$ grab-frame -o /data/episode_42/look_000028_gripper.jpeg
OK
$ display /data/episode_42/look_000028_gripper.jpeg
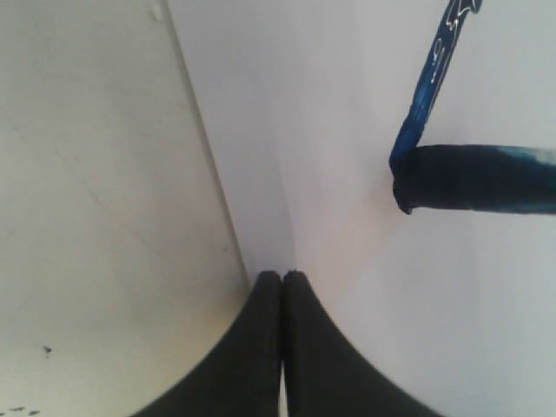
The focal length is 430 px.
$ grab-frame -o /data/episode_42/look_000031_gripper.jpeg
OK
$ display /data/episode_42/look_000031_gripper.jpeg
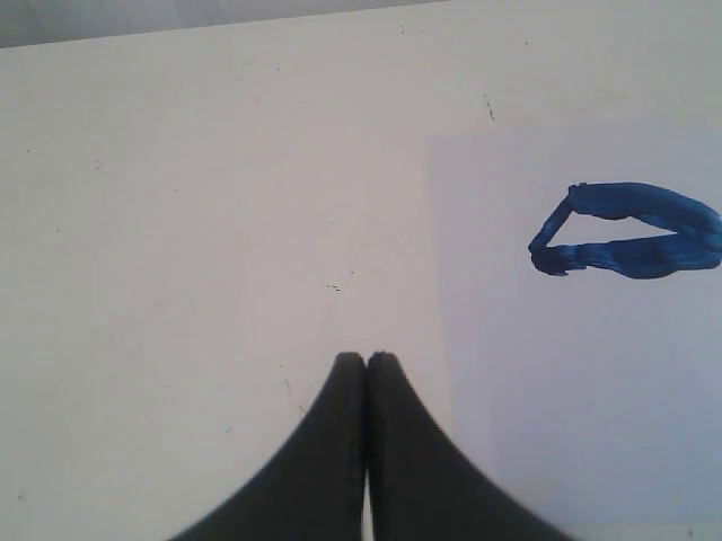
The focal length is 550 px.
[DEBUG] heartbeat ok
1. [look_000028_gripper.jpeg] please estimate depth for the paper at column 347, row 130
12.9 cm
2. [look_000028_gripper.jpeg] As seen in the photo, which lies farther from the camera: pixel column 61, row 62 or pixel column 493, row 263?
pixel column 493, row 263
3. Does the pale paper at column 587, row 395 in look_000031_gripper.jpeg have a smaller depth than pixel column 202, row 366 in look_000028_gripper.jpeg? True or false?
false
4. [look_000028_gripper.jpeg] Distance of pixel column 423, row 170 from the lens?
13.6 cm
